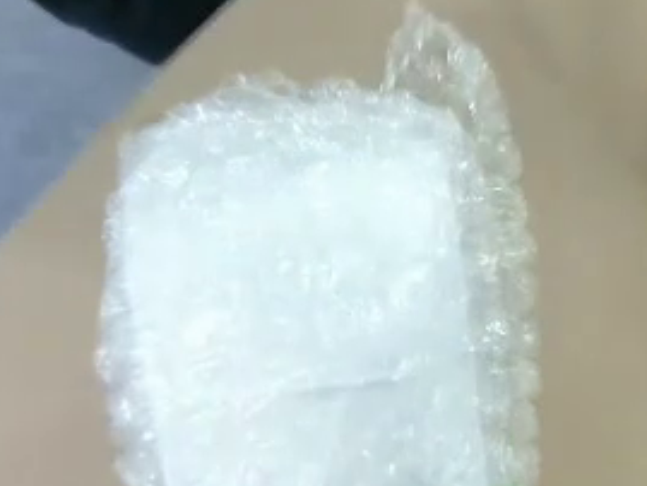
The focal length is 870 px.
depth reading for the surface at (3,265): 46.9 centimeters.
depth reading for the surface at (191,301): 11.6 centimeters.
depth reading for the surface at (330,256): 11.6 centimeters.
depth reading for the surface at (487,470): 12.0 centimeters.
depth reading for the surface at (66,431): 46.6 centimeters.
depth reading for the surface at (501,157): 38.9 centimeters.
